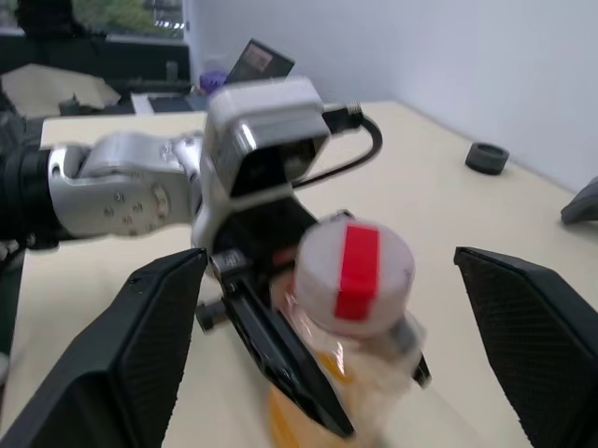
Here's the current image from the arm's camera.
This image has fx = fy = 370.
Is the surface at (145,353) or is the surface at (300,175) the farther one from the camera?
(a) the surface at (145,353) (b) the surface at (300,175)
b

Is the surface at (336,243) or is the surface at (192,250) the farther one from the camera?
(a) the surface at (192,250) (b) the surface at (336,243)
b

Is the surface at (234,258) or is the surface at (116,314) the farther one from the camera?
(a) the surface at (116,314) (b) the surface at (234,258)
b

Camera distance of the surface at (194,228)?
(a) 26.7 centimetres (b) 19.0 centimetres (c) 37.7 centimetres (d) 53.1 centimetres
b

